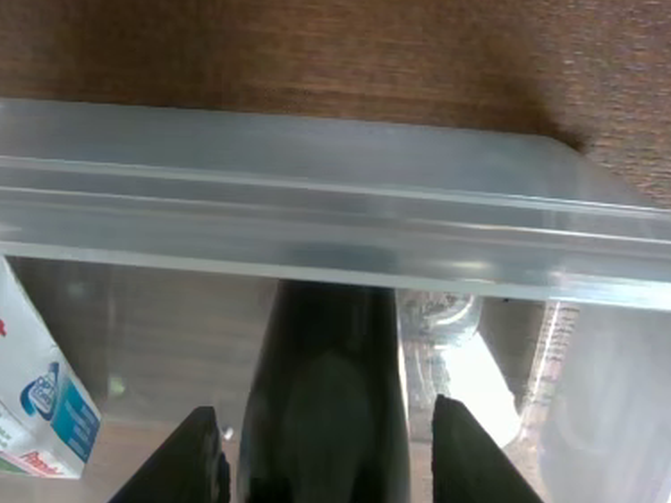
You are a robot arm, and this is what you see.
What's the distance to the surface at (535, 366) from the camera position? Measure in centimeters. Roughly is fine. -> 19 centimeters
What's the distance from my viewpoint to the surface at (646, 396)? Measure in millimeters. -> 132 millimeters
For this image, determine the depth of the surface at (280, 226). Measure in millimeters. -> 70 millimeters
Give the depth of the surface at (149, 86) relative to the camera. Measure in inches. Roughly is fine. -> 6 inches
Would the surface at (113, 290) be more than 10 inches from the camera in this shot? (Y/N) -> N
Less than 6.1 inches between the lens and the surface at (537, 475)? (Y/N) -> N
